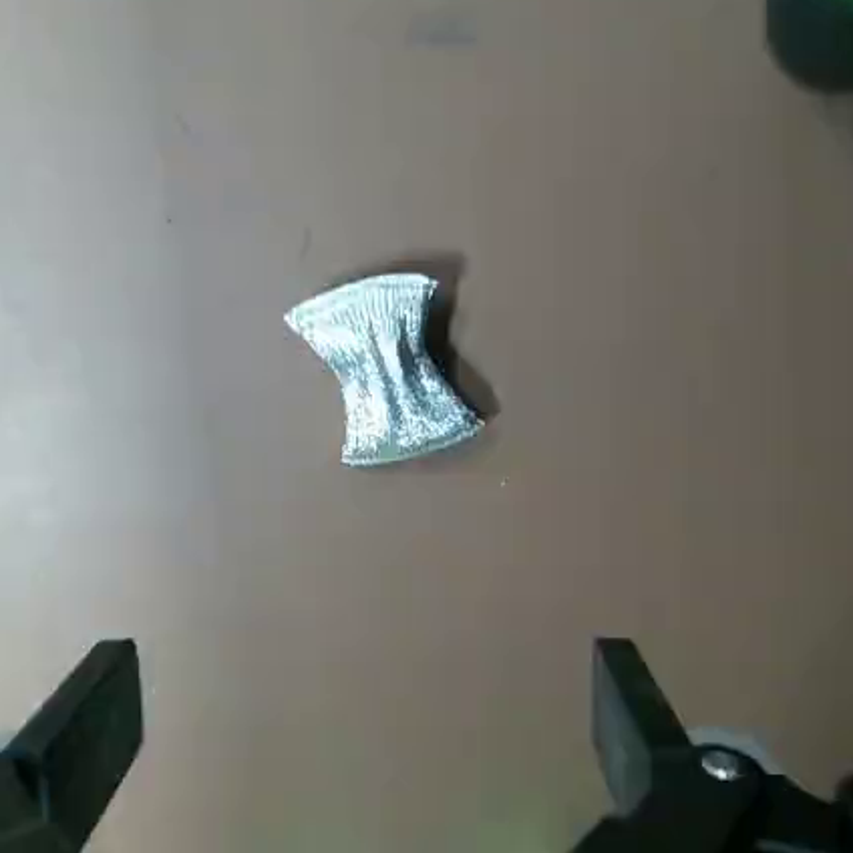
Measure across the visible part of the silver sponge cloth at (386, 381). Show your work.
True size: about 11.9 cm
Edges: (353, 283), (413, 458)
Size in the image = sqrt((413 - 353)^2 + (458 - 283)^2) = 185 px
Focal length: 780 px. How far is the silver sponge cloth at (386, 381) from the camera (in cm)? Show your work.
Depth = focal length * true size / size in the image = 780 * 11.9 / 185 = 50.2 cm
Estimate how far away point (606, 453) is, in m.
0.51
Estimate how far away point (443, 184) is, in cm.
46.6
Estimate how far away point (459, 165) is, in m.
0.46
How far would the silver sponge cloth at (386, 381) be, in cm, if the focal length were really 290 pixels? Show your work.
Depth = focal length * true size / size in the image = 290 * 11.9 / 185 = 18.7 cm
